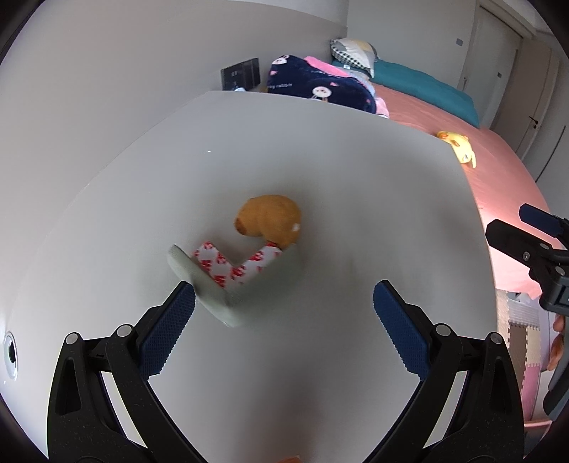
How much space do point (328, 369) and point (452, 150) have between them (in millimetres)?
389

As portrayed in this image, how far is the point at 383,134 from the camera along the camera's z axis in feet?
0.916

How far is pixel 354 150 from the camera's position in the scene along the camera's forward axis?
9.66 inches

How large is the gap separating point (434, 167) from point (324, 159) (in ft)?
0.525

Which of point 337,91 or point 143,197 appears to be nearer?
point 143,197

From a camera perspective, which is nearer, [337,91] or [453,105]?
[337,91]

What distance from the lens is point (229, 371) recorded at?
0.107m

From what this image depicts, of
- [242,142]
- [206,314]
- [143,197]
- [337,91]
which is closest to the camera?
[206,314]

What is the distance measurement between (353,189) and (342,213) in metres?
0.036

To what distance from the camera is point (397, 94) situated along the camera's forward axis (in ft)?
4.243

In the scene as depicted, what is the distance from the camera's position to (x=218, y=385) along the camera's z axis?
0.100 meters

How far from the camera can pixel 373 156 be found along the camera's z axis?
241mm

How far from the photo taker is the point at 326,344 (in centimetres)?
11.9

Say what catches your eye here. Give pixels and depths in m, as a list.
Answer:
- carton scrap (217, 285): 0.111 m
- white table (355, 177): 0.213 m

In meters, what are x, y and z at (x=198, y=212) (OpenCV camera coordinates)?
(-0.076, -0.013, 0.179)

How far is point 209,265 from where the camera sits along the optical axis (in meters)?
0.134

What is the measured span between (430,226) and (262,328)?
0.175 meters

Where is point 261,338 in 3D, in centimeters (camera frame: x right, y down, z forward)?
(-1.5, 6.7, 12.1)
